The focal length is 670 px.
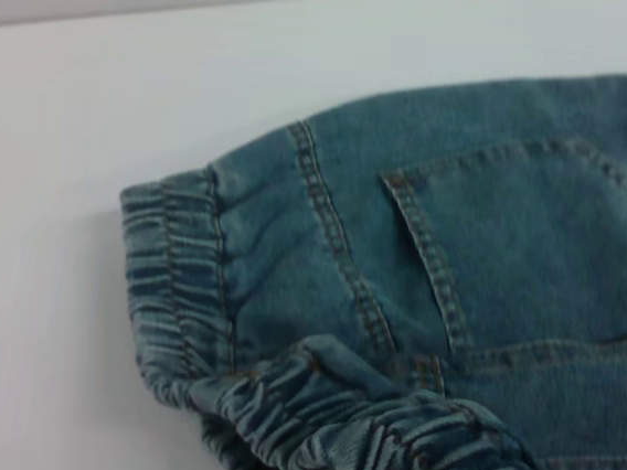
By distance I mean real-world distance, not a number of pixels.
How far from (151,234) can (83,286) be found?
0.123 feet

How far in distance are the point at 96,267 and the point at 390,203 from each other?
14.2 cm

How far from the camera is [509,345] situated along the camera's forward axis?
29.6 centimetres

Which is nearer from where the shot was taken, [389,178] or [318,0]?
[389,178]

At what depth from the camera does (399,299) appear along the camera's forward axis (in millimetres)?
305

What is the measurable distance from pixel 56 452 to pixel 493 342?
18.5cm

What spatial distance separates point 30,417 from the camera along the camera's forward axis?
0.268 metres

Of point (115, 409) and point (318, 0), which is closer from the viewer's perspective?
point (115, 409)

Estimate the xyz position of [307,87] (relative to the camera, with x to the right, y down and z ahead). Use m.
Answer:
(-0.003, -0.082, 0.375)

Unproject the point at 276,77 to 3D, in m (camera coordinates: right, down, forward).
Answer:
(-0.021, -0.088, 0.377)

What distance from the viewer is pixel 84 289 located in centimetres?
30.0

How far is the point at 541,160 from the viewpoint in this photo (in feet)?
1.154

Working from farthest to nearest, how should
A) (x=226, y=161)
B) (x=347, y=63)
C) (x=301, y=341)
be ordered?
(x=347, y=63) → (x=226, y=161) → (x=301, y=341)

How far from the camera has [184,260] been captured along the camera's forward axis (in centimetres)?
30.2

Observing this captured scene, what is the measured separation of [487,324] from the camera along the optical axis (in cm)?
30.2

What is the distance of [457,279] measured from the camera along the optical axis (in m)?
0.311

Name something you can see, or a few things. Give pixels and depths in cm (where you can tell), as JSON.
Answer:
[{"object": "back pocket", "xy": [530, 252], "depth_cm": 32.4}, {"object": "elastic band", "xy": [352, 438]}]

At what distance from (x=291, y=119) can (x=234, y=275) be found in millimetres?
103
